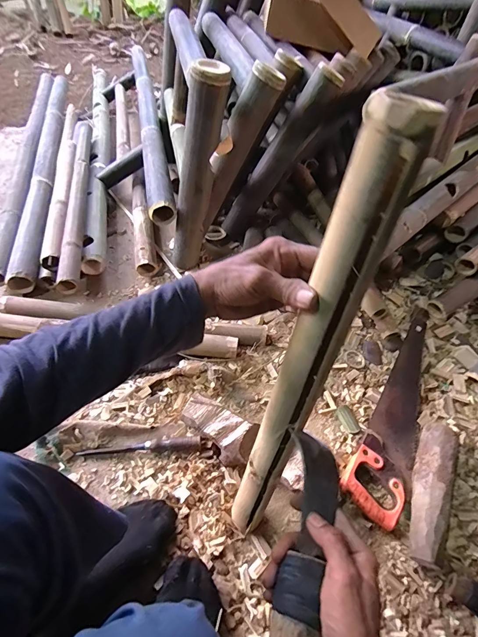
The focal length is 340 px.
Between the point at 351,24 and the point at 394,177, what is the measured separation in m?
0.983

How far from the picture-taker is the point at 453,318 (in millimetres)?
926

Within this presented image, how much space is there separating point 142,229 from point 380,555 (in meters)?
0.961

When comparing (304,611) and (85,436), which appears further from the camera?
(85,436)

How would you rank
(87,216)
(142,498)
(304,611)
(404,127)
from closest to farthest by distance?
(404,127) < (304,611) < (142,498) < (87,216)

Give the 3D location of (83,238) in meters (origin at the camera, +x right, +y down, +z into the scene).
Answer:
(-0.430, -0.220, 0.946)

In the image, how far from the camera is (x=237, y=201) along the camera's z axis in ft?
3.434

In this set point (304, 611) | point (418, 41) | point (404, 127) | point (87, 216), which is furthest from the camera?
point (418, 41)

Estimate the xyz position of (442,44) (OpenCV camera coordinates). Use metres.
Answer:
(0.626, -0.844, 1.056)

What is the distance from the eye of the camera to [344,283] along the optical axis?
11.85 inches

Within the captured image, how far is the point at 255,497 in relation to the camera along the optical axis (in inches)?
21.16

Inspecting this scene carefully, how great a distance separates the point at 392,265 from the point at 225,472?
73.5 centimetres

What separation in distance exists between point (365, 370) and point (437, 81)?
2.203 ft

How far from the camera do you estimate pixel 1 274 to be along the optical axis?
34.47 inches

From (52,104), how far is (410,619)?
206.2 centimetres

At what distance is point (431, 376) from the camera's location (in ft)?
2.688

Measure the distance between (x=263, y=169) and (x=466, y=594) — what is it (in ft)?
3.270

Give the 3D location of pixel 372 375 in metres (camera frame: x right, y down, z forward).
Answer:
(0.316, 0.136, 0.813)

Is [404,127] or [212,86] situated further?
[212,86]

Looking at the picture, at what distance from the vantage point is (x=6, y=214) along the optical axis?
1016 mm

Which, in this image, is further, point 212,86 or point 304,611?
point 212,86

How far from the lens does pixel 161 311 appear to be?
346mm

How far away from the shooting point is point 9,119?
192.0 centimetres
